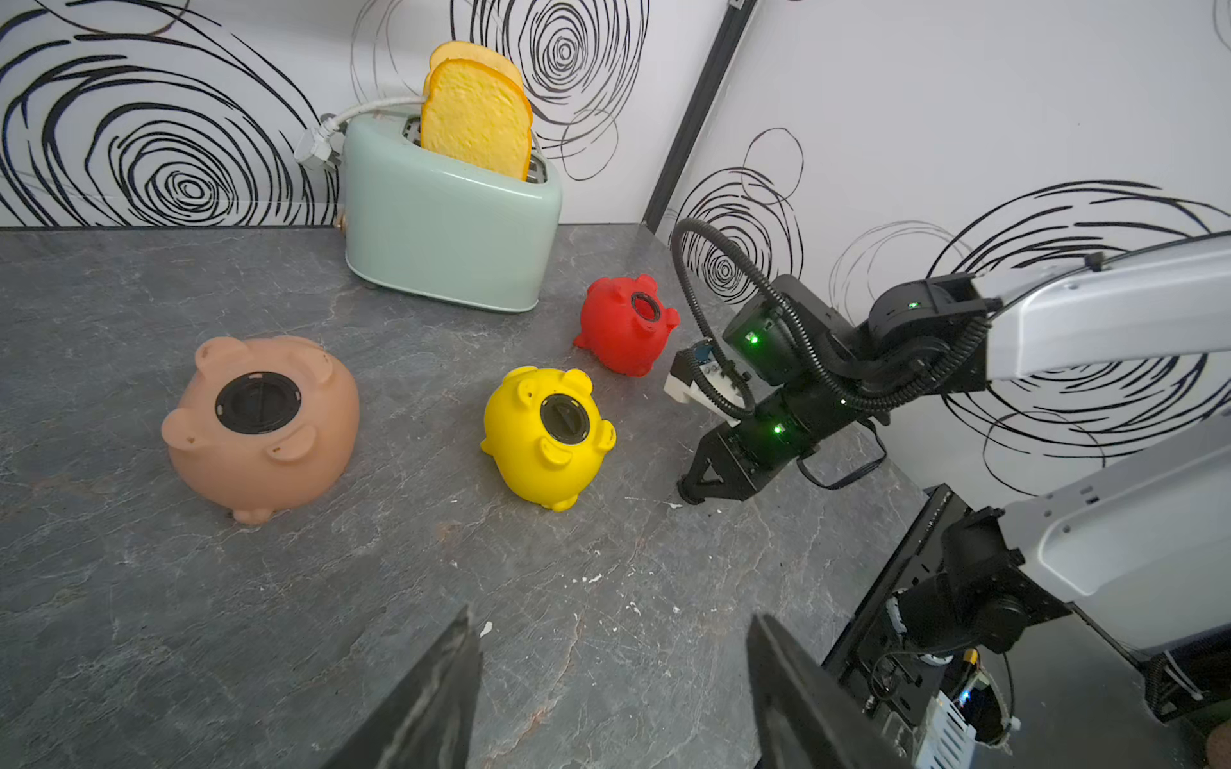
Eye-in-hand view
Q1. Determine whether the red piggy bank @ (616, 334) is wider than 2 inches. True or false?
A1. True

